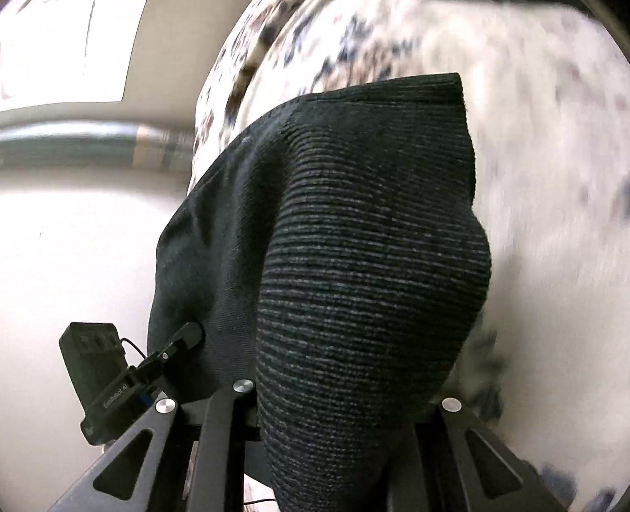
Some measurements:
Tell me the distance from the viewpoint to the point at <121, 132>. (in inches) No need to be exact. Estimated at 46 in.
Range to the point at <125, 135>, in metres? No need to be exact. I'd estimate 1.18 m.
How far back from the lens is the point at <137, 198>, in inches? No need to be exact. It's about 59 in away.
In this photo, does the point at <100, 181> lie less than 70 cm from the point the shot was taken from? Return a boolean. false
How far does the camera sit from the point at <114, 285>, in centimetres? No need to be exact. Approximately 144 cm.
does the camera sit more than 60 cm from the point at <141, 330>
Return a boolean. true
